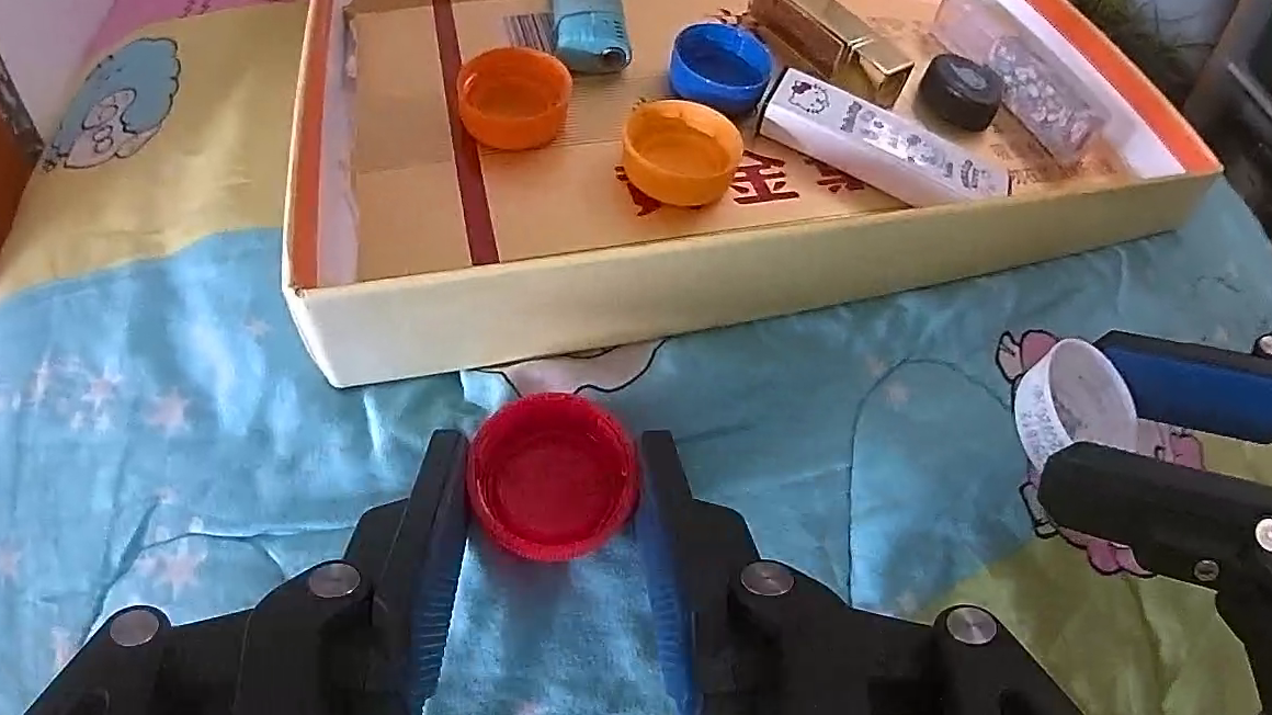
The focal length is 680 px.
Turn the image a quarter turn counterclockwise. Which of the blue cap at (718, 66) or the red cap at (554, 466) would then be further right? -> the red cap
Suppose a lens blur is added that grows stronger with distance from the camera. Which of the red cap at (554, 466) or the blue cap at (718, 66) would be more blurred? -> the blue cap
